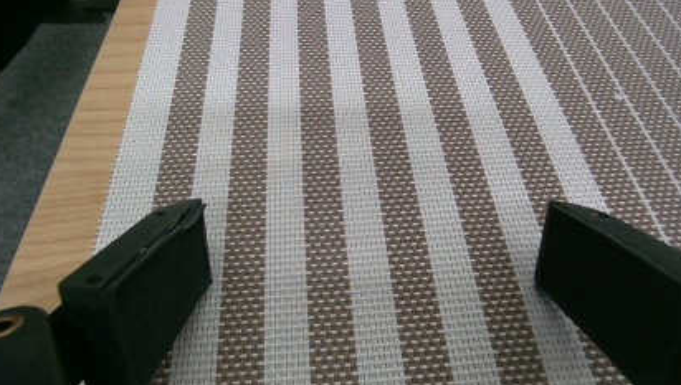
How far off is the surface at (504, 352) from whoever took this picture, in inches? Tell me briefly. Looking through the camera, the surface at (504, 352) is about 3.5 inches away.
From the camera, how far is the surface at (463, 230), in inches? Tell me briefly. In camera coordinates, the surface at (463, 230) has a depth of 4.1 inches.
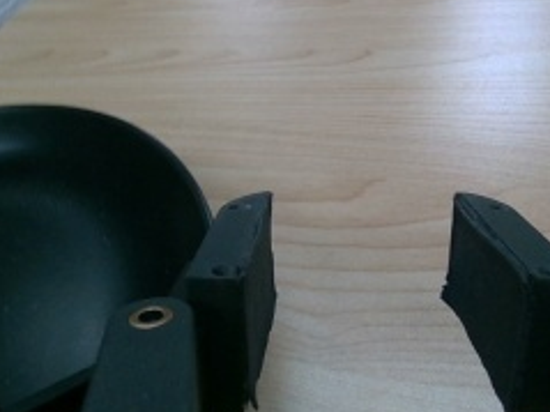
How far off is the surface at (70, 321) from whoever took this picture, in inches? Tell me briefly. Looking through the camera, the surface at (70, 321) is about 7.2 inches away.
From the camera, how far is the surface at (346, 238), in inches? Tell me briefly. In camera coordinates, the surface at (346, 238) has a depth of 7.6 inches.
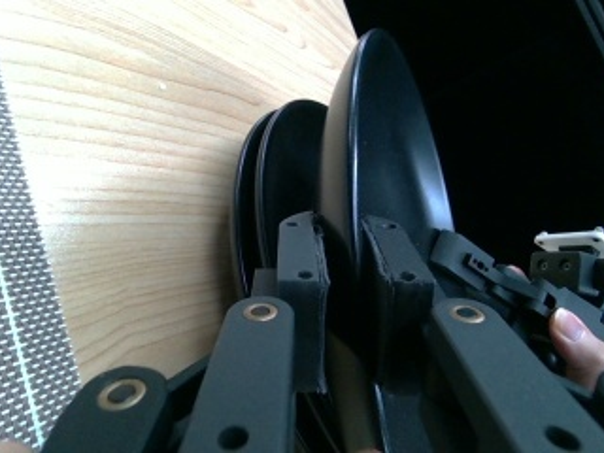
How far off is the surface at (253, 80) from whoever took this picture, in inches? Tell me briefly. Looking through the camera, the surface at (253, 80) is about 10.3 inches away.
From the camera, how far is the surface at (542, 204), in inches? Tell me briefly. In camera coordinates, the surface at (542, 204) has a depth of 39.2 inches.
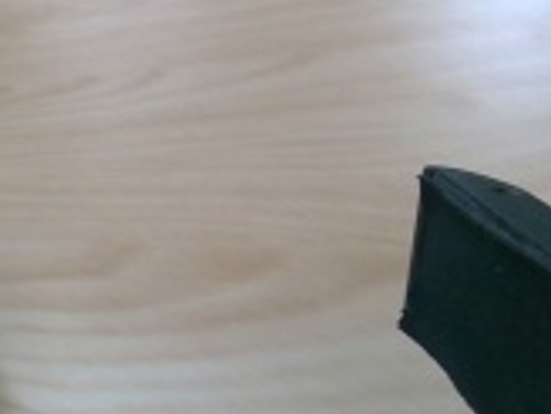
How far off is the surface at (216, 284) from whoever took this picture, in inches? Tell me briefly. Looking through the camera, the surface at (216, 284) is about 9.4 inches away.
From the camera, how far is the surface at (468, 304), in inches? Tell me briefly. In camera coordinates, the surface at (468, 304) has a depth of 3.7 inches.
